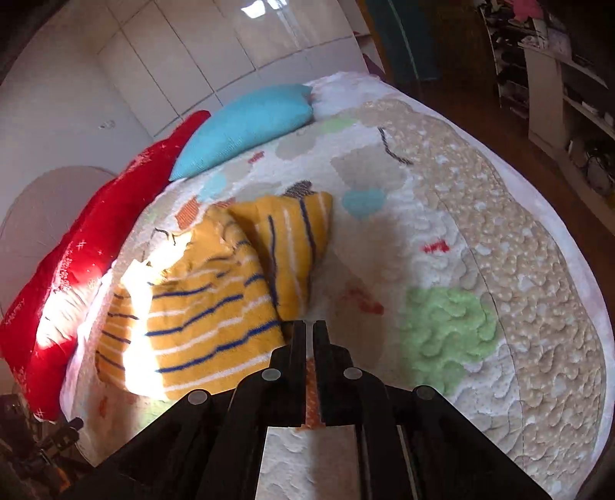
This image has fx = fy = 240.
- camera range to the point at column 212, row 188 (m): 0.492
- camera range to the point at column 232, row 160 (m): 0.527
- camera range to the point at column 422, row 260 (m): 0.189
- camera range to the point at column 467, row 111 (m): 1.262
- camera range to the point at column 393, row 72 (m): 1.895
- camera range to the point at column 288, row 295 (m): 0.190
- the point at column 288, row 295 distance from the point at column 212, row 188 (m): 0.413
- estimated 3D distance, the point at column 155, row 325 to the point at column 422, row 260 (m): 0.268
